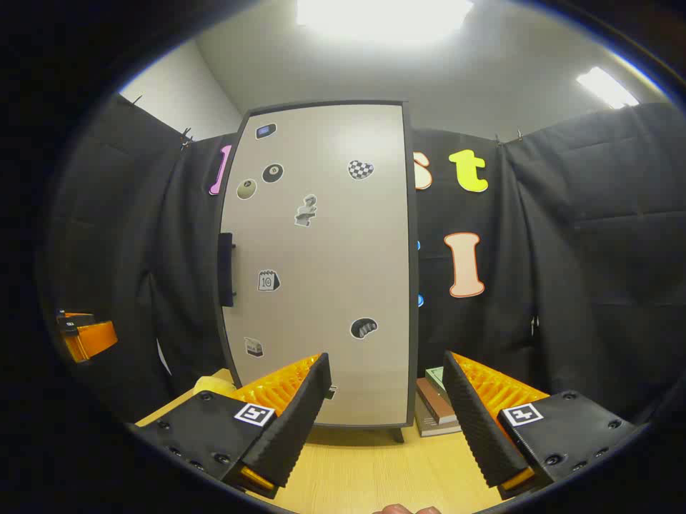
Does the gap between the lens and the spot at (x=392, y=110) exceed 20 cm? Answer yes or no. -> yes
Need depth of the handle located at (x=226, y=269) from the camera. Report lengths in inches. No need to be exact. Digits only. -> 15
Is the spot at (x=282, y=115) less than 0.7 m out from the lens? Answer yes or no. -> yes
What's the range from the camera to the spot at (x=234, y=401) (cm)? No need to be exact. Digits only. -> 7
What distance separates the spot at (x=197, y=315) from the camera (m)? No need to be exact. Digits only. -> 0.89
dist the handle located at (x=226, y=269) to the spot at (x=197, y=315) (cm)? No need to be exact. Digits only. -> 76
